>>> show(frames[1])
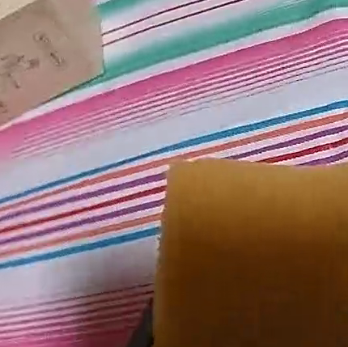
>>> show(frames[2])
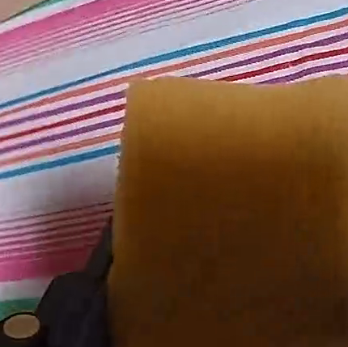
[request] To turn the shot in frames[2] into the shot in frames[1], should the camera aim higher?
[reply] yes
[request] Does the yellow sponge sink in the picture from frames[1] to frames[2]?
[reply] no
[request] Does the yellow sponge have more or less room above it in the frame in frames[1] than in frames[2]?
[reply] more
